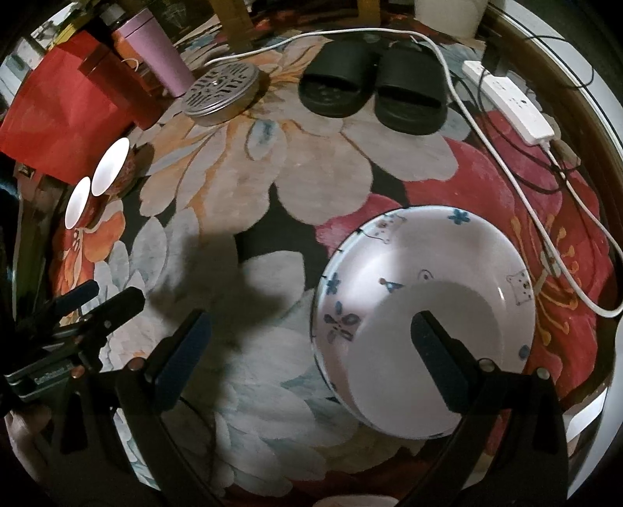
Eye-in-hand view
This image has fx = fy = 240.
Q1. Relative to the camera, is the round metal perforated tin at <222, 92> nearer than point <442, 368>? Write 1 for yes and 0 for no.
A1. 0

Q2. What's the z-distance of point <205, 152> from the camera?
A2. Looks like 0.301 meters.

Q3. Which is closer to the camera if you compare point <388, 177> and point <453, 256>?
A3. That's point <453, 256>.

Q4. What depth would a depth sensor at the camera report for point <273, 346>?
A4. Its depth is about 0.220 meters.

